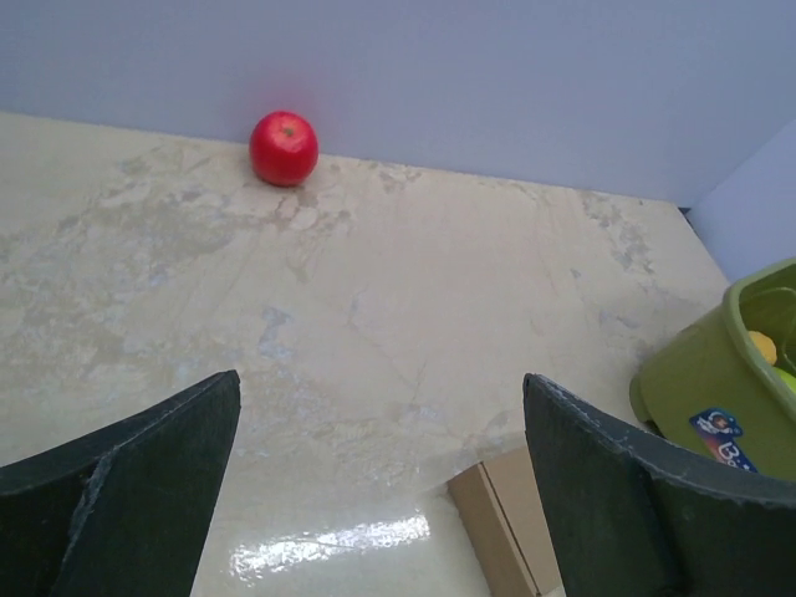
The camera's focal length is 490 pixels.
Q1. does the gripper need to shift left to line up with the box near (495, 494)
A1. no

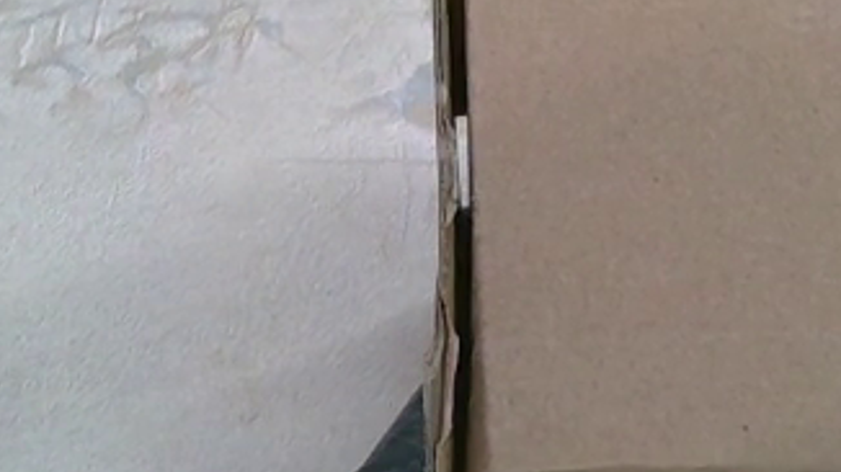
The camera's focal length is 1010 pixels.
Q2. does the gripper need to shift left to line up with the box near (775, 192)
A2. no

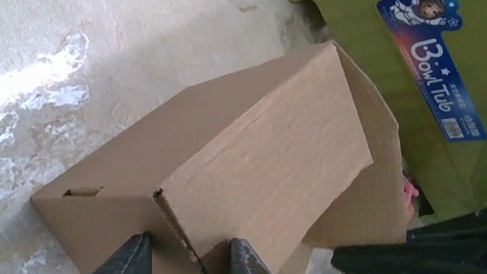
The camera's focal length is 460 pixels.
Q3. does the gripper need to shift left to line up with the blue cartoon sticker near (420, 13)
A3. no

